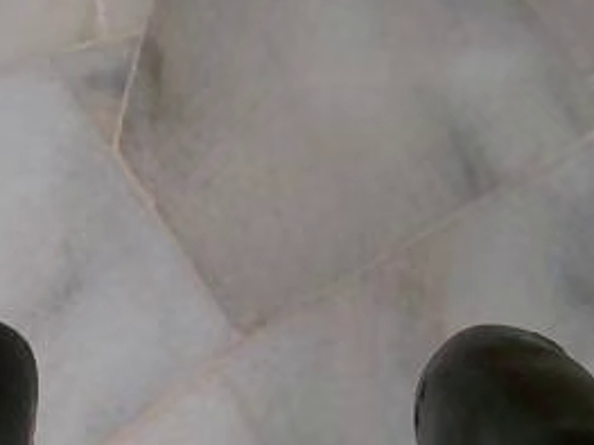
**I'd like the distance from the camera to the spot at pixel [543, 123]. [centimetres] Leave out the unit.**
69.4

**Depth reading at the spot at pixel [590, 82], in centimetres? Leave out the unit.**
70.2

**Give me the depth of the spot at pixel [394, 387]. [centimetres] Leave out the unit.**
64.2

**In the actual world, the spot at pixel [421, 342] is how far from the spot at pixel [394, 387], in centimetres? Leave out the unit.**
3.7

